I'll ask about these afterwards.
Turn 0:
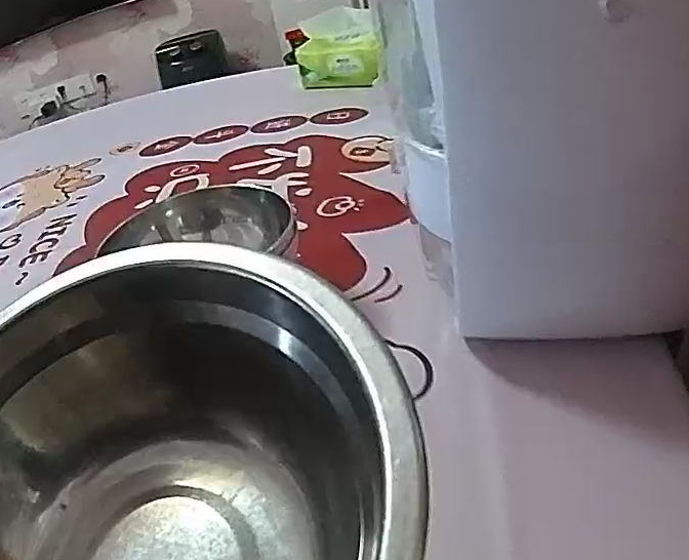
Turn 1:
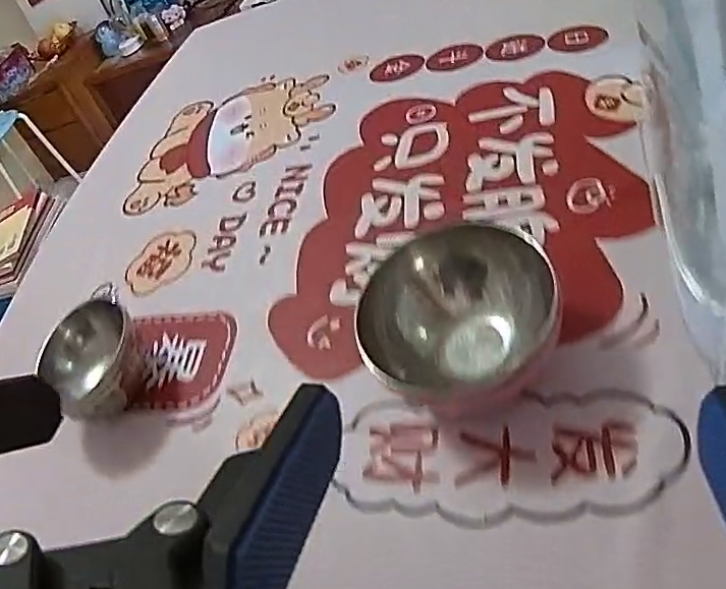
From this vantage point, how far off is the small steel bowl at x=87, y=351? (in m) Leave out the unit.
0.51
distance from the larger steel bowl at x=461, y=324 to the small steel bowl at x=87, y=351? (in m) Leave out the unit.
0.34
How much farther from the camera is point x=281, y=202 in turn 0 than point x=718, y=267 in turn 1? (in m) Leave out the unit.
0.14
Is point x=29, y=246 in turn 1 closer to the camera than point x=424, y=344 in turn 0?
No.
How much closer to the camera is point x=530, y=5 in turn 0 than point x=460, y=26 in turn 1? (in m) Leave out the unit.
0.45
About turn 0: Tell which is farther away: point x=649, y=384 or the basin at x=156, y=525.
point x=649, y=384
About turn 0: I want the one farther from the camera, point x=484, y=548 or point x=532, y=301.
point x=532, y=301
